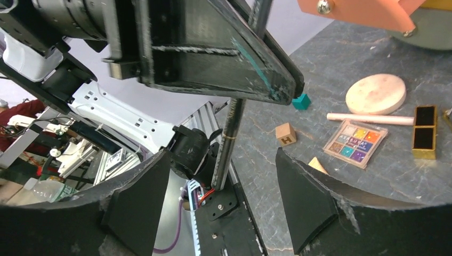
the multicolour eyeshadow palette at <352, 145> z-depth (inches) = 14.4
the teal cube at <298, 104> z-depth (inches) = 18.8
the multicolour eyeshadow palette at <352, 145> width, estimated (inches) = 2.7
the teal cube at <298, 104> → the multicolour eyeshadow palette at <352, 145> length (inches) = 5.8
